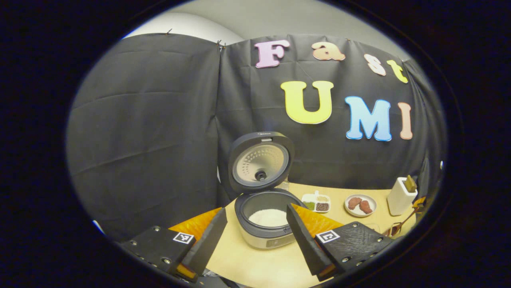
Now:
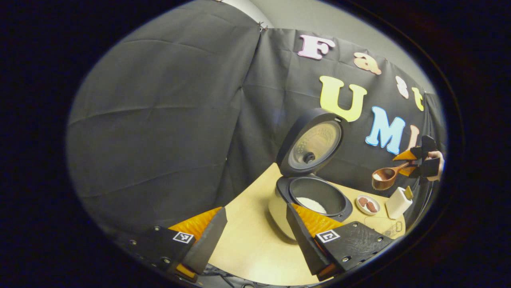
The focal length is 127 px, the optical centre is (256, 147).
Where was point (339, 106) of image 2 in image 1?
[306, 109]
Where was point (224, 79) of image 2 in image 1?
[196, 113]
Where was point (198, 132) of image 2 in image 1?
[186, 163]
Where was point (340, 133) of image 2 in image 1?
[284, 147]
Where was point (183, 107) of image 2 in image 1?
[167, 146]
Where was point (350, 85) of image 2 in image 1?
[313, 82]
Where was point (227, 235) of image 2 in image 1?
hidden
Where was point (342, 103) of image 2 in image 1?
[309, 104]
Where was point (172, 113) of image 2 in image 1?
[161, 152]
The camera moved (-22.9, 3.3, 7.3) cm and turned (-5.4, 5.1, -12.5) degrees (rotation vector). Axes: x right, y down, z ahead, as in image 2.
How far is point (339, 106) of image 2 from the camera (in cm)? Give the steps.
In image 1: (306, 109)
Lens distortion: too large to triangulate
Depth ~ 66.4 cm
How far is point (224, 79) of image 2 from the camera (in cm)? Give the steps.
In image 1: (196, 113)
Lens distortion: too large to triangulate
Depth ~ 68.4 cm
